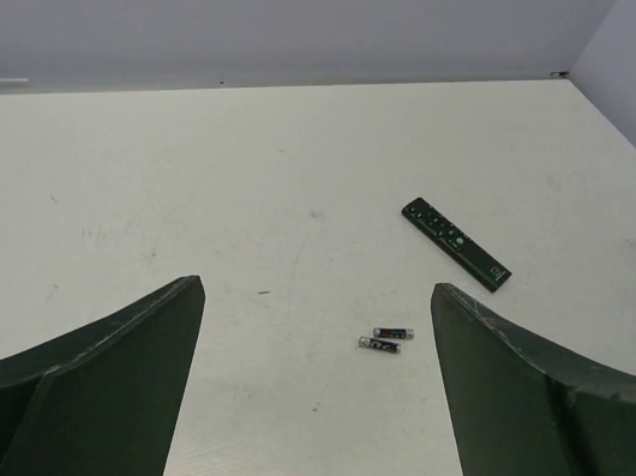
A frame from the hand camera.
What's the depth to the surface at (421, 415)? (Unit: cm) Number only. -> 44.5
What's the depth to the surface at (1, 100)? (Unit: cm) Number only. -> 59.9
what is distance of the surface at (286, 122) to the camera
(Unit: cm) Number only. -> 67.0
